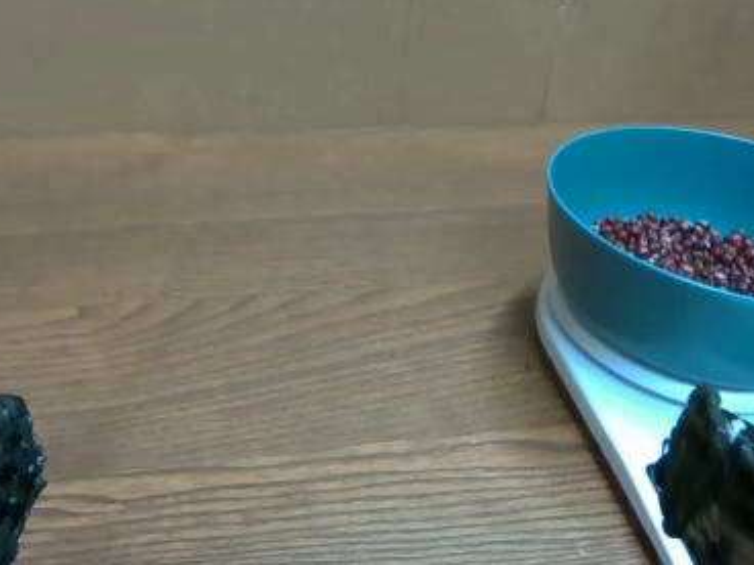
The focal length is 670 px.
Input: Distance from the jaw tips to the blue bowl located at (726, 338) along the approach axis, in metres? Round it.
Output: Close to 0.14 m.
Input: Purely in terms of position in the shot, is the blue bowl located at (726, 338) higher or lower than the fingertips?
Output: The blue bowl located at (726, 338) is higher in the shot.
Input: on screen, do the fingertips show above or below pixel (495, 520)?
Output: The fingertips appear above pixel (495, 520) in the photo.
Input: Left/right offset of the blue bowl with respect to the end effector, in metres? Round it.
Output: 0.15 m right to line up with the blue bowl.
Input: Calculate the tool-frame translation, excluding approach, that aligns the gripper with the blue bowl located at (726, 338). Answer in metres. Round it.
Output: The sideways and vertical offset from the gripper's axis to the blue bowl located at (726, 338) is 0.15 m right and 0.09 m down.
